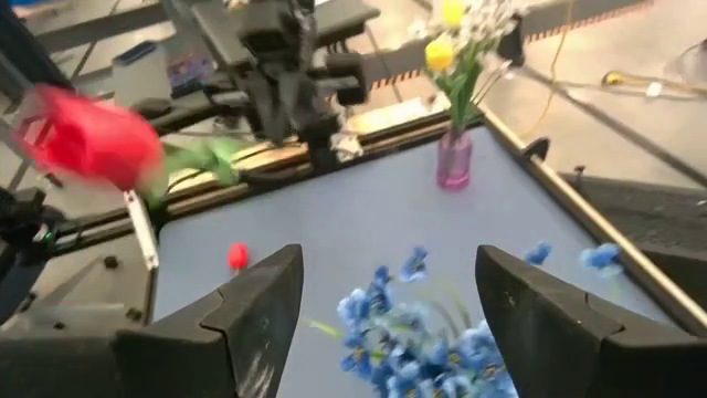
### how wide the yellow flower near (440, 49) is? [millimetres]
Approx. 35 mm.

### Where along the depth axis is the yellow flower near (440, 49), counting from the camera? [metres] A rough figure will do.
Approx. 0.45 m.

